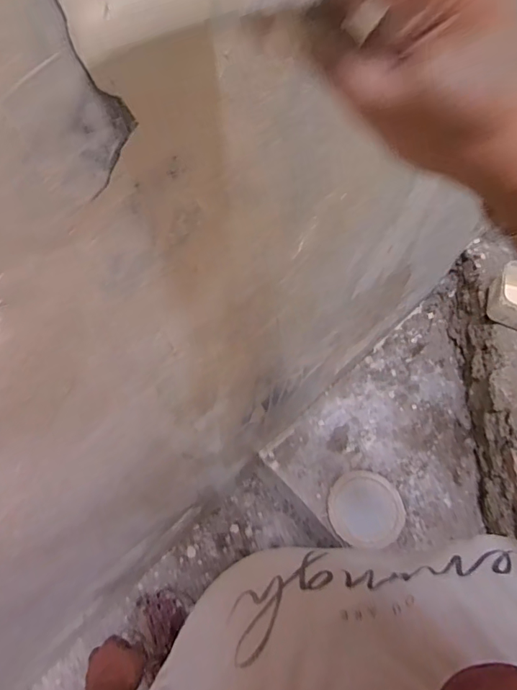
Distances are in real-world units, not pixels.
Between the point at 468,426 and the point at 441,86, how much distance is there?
3.595 feet

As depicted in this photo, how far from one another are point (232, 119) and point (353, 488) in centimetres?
92.4

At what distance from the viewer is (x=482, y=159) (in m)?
0.174

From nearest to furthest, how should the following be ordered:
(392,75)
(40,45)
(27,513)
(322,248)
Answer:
(392,75) < (40,45) < (27,513) < (322,248)

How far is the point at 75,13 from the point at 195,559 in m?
1.179

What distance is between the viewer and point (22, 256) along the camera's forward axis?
0.815ft

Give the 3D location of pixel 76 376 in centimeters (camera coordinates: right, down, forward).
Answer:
(-14.4, 2.5, 36.6)

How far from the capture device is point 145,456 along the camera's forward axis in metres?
0.599

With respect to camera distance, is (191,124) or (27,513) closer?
(191,124)

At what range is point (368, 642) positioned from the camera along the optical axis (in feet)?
0.880

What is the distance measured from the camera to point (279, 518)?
47.58 inches

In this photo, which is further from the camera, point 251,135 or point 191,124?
point 251,135

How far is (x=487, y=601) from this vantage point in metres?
0.278

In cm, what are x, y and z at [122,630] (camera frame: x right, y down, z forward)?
(-31.0, 65.3, 105.9)

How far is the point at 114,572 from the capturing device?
2.885 feet

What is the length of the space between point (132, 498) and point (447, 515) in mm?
729

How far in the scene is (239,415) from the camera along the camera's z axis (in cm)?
75.7

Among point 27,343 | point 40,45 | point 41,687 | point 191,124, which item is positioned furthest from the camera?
point 41,687

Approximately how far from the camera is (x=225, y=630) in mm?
297

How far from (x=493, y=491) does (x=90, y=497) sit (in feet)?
2.773

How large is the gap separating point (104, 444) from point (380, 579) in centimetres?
30.3

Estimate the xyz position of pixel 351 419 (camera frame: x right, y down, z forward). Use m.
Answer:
(0.228, 0.183, 1.140)

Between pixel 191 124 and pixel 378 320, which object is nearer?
pixel 191 124
